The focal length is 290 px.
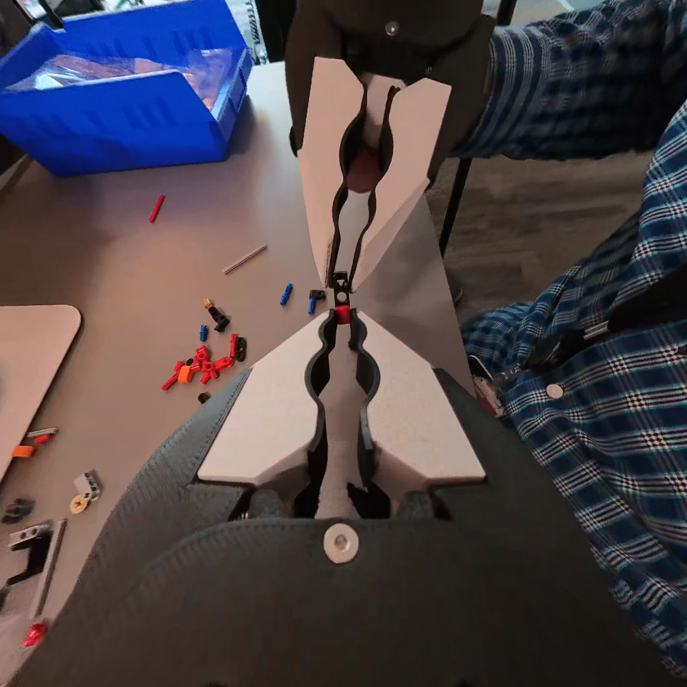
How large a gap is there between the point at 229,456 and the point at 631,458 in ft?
0.667

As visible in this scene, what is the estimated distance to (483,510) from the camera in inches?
2.27

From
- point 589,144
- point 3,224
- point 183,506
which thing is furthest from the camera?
point 3,224

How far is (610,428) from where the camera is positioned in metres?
0.164

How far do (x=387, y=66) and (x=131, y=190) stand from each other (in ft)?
1.337

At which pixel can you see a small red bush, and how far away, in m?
(342, 315), 0.146 m

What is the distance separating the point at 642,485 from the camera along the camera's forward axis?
150 millimetres

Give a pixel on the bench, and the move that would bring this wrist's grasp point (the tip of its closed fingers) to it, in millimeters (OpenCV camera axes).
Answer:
(122, 282), offset (-245, -52, 168)

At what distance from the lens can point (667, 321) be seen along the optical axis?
146 millimetres

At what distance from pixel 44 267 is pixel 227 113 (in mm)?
295

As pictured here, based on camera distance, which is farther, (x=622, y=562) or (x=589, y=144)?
(x=589, y=144)

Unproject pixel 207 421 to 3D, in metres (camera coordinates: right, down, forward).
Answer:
(-0.036, 0.021, 0.076)

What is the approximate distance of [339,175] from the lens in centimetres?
13.5

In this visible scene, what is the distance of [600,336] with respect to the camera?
0.175m

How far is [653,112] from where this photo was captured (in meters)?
0.246

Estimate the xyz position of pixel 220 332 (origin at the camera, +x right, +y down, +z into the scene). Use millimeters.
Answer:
(-118, -10, 277)

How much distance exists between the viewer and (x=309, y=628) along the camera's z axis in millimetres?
40

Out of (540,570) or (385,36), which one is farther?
(385,36)

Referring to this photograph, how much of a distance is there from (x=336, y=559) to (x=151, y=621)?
2.8cm
